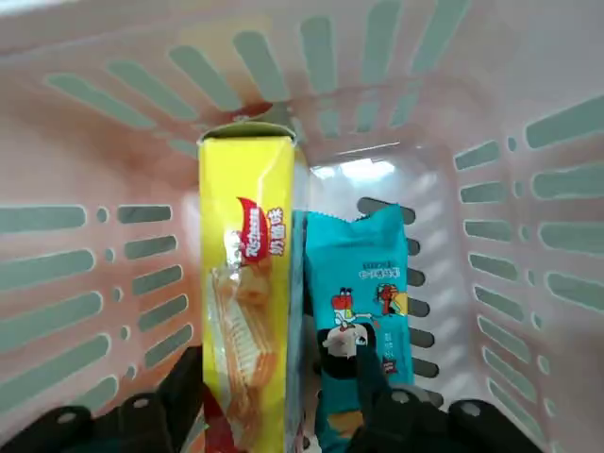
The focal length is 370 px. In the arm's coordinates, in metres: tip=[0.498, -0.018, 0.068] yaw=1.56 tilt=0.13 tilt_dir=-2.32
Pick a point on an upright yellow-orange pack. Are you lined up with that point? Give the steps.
Upright yellow-orange pack: pixel (247, 284)
Where the gripper would land: (283, 356)
Gap right in the image ≈ -0.006 m
Gap up in the image ≈ 0.037 m
Image right, in the arm's axes = (cos(yaw), sin(yaw)) = (cos(1.56), sin(1.56)) = (0.011, 1.000)
Image up, in the arm's axes = (-sin(yaw), cos(yaw)) = (-1.000, 0.011)
Move = gap right × image right + gap up × image up = -0.006 × (0.011, 1.000) + 0.037 × (-1.000, 0.011) = (-0.037, -0.006) m
New position = tip + move = (0.498, -0.018) + (-0.037, -0.006) = (0.461, -0.024) m
Distance to move = √((-0.037)² + (-0.006)²) = 0.037 m
Lined up (within 0.02 m)? 0.037 ≥ 0.02, so no
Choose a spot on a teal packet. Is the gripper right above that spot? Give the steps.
Teal packet: pixel (363, 275)
Where the gripper would land: (283, 356)
Gap right in the image ≈ 0.036 m
Gap up in the image ≈ 0.030 m
Image right, in the arm's axes = (cos(yaw), sin(yaw)) = (cos(1.56), sin(1.56)) = (0.011, 1.000)
Image up, in the arm's axes = (-sin(yaw), cos(yaw)) = (-1.000, 0.011)
Move = gap right × image right + gap up × image up = 0.036 × (0.011, 1.000) + 0.030 × (-1.000, 0.011) = (-0.030, 0.036) m
New position = tip + move = (0.498, -0.018) + (-0.030, 0.036) = (0.468, 0.018) m
Distance to move = √((-0.030)² + 0.036²) = 0.047 m
Lined up (within 0.02 m)? 0.047 ≥ 0.02, so no
